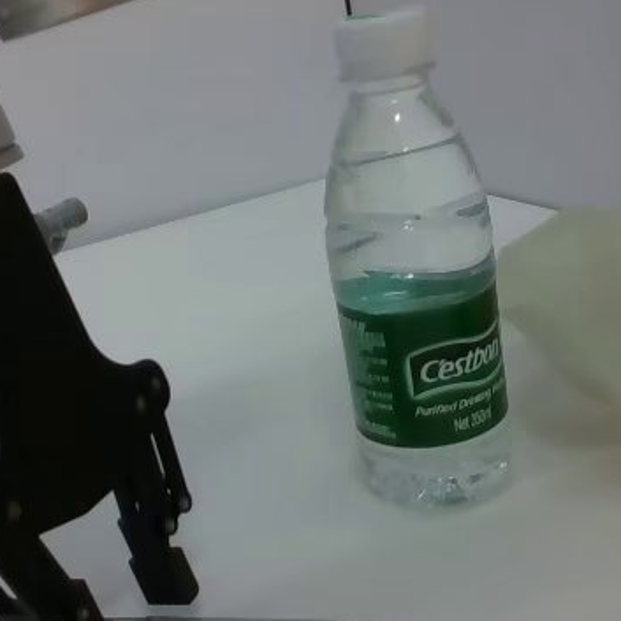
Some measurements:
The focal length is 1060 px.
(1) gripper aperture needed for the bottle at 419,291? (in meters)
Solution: I'd say 0.059 m.
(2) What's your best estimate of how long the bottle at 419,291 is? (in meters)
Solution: I'd guess 0.180 m.
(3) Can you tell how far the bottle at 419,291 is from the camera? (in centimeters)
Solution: It's 37.1 cm away.
